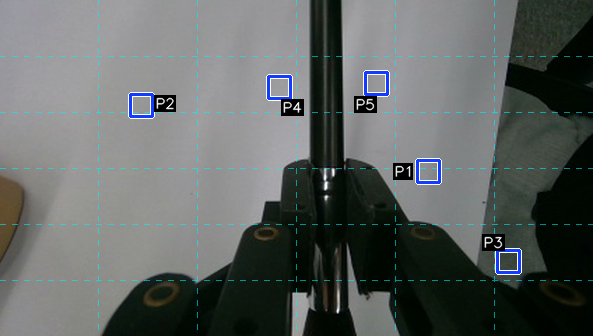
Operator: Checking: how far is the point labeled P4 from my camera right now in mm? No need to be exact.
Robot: 210
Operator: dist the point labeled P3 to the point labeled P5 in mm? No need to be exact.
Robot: 249
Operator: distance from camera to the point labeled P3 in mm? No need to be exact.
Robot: 313
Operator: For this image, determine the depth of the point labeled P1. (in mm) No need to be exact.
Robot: 194
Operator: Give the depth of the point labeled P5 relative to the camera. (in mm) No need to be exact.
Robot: 209
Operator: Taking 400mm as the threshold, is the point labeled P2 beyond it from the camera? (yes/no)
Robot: No
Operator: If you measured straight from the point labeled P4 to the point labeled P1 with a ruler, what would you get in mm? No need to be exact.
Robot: 114
